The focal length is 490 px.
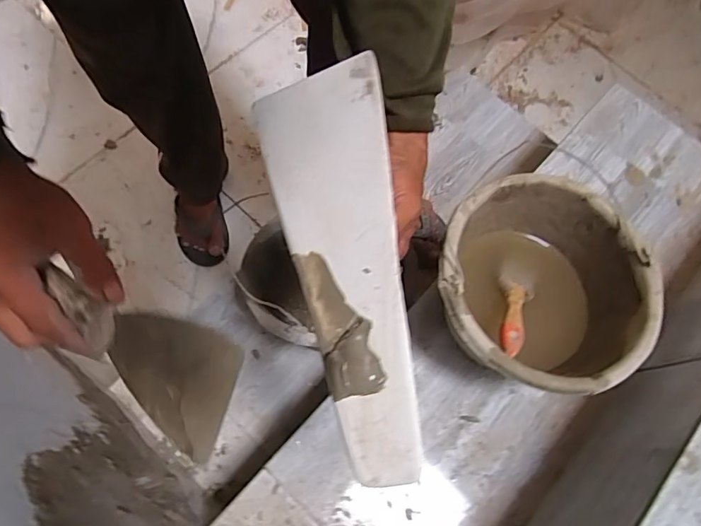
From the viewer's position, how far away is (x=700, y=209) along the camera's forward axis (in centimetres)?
74.8

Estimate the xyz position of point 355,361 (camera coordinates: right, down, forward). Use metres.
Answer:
(0.003, 0.063, 0.315)

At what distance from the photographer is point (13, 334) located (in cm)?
31.9

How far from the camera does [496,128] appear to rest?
98.9 centimetres

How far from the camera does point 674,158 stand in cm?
77.1

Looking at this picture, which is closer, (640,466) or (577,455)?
(640,466)

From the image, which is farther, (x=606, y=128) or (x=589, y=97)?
(x=589, y=97)

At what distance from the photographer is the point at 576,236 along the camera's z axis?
601mm

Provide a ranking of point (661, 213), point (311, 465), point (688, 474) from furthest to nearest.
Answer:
1. point (661, 213)
2. point (311, 465)
3. point (688, 474)

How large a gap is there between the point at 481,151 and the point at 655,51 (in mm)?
788

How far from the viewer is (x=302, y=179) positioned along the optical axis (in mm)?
366

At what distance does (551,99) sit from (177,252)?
0.989 metres

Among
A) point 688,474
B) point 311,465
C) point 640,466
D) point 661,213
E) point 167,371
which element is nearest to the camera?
point 167,371

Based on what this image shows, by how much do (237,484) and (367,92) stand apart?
61.0cm

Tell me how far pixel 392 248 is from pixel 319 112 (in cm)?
12.2

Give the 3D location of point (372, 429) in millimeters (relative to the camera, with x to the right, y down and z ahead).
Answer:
(14, 105, 309)

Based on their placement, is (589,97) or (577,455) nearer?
(577,455)

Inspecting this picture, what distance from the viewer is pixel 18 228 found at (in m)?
0.309

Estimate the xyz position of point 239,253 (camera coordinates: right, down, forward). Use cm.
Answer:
(-23.8, -2.0, 104.7)

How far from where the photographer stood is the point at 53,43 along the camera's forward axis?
1196 millimetres

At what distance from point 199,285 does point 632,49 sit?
1.297 meters

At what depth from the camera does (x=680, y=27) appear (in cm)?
141.2

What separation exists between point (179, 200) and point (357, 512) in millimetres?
724
